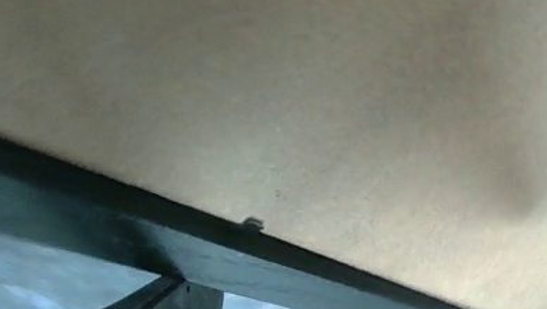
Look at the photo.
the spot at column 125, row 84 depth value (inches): 4
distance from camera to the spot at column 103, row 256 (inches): 5
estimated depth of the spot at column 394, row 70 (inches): 4
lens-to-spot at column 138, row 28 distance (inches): 4
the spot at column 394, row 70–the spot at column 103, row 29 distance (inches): 2
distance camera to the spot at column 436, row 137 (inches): 5
